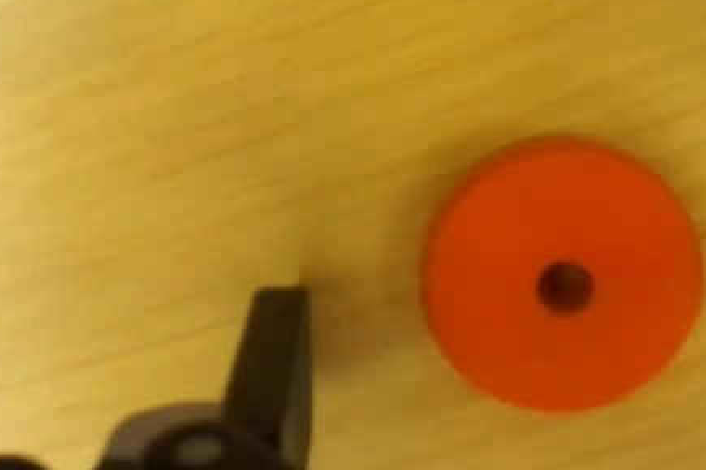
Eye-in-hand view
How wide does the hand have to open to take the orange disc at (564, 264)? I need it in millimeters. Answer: ~36 mm
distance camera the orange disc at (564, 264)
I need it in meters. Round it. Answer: ~0.16 m
